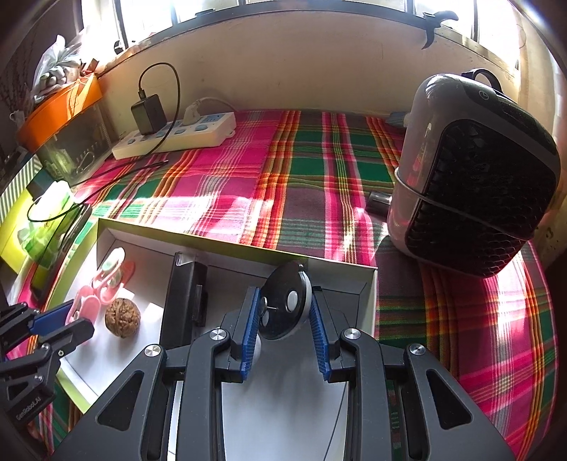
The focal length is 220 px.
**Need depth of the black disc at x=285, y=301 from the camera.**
10.7 cm

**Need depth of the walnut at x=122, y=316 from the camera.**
11.3 cm

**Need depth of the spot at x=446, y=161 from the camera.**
8.1 cm

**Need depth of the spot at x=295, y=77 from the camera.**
29.9 cm

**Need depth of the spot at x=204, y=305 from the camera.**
12.9 cm

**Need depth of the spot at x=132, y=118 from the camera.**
36.9 cm

